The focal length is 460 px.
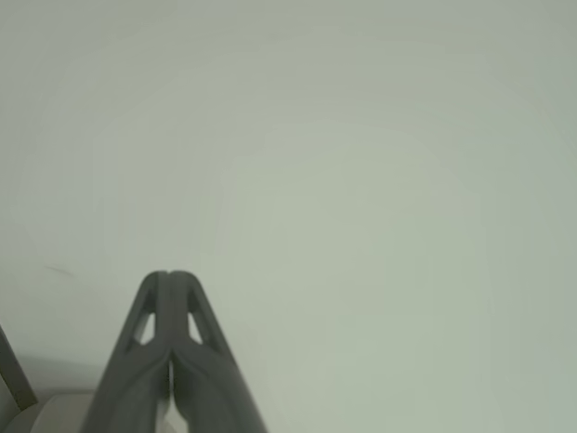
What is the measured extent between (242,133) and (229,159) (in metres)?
0.037

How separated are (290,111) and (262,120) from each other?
3.3cm

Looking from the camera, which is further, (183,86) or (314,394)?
(314,394)

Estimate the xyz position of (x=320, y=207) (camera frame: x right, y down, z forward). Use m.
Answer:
(0.039, -0.010, 0.620)

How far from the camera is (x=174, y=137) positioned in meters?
0.547

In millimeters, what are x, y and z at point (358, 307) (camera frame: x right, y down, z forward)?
(99, 135, 713)

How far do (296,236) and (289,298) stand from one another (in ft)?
0.361

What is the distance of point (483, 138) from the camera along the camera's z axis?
0.593m

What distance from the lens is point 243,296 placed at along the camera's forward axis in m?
0.687

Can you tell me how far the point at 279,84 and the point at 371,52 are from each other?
101mm

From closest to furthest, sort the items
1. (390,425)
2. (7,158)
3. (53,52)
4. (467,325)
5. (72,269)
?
(53,52) < (7,158) < (72,269) < (467,325) < (390,425)

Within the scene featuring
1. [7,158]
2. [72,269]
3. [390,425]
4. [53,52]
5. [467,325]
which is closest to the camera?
[53,52]

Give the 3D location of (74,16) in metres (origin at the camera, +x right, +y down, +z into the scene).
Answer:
(-0.228, -0.220, 0.461)

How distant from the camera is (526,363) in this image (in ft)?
2.606

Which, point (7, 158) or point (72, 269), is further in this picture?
point (72, 269)

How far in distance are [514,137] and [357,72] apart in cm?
20.2

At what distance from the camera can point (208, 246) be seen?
63.5 cm

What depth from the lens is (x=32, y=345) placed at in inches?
27.86

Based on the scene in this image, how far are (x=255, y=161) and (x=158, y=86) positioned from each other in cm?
14.9

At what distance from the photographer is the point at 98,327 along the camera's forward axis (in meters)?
0.698

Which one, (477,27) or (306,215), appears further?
(306,215)

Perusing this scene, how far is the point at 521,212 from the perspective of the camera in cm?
65.1

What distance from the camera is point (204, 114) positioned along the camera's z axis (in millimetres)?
537
